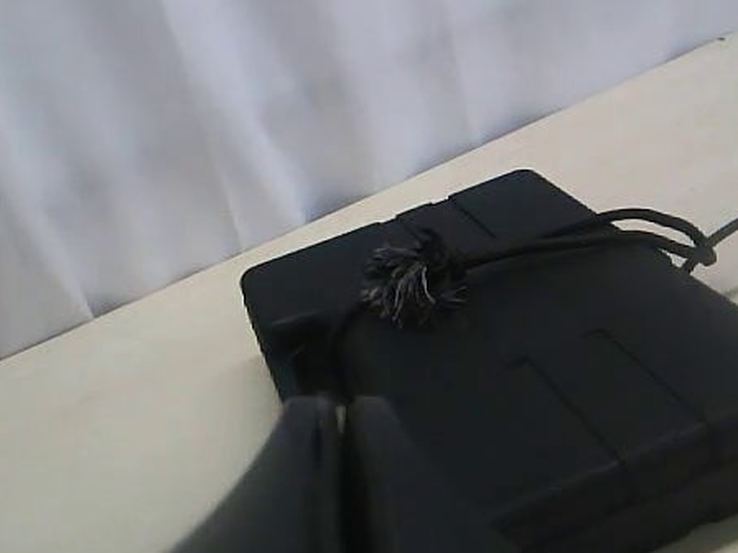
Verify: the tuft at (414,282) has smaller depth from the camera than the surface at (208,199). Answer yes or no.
yes

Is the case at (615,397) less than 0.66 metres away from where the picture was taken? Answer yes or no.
yes

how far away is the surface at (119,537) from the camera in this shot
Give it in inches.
I'd estimate 17 inches.

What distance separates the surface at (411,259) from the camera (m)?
It's about 0.43 metres away.

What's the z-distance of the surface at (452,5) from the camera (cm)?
I'd say 73 centimetres.

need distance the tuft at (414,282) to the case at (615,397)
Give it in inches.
Straight line: 5 inches.

